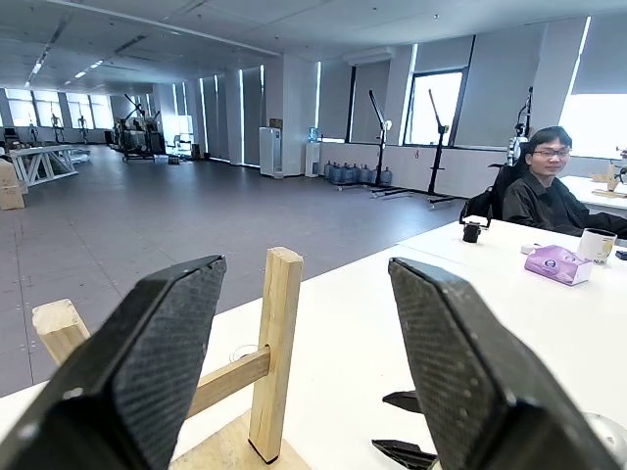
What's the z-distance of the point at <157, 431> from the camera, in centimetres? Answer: 6.2 cm.
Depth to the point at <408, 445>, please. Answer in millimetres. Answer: 345 mm or so.
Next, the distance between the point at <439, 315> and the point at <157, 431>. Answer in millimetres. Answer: My estimate is 64 mm.
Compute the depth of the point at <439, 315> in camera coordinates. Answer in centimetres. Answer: Approximately 6.5 cm.
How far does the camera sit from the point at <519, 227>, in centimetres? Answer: Depth: 125.7 cm.
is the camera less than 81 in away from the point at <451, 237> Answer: Yep.
